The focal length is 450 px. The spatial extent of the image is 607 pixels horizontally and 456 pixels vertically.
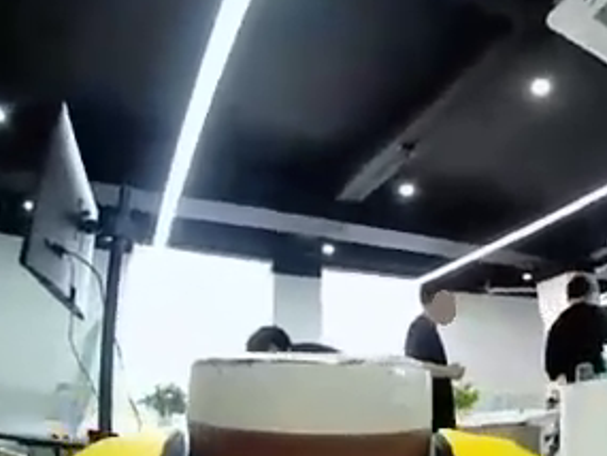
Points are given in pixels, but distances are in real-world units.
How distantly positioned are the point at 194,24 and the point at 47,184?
1878 millimetres

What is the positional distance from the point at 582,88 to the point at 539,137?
2.035 ft

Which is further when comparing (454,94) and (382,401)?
(454,94)

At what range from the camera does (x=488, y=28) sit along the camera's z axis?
2245 millimetres

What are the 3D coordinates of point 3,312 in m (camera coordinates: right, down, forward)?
(-2.974, 0.829, 3.683)

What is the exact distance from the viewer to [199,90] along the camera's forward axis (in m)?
2.268

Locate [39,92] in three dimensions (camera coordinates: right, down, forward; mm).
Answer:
(-1908, -984, 2748)

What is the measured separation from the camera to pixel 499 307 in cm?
538.8

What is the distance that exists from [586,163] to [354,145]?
2.088 metres

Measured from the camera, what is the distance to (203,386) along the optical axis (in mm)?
95

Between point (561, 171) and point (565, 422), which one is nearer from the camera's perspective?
point (565, 422)

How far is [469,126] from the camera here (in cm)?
310.5

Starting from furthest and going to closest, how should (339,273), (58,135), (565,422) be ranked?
1. (339,273)
2. (58,135)
3. (565,422)

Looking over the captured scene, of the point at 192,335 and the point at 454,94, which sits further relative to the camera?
the point at 192,335

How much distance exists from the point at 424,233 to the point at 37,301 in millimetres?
4088

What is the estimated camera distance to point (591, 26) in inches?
68.67

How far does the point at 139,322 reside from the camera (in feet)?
13.940

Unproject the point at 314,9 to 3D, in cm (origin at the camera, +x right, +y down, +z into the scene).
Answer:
(5.9, -118.5, 224.0)

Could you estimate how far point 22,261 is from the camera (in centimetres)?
67.6

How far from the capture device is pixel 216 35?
1.923 metres

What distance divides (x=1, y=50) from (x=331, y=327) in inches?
165.69

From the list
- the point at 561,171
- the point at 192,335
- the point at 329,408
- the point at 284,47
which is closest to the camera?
the point at 329,408

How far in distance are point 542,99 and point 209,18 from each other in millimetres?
2244
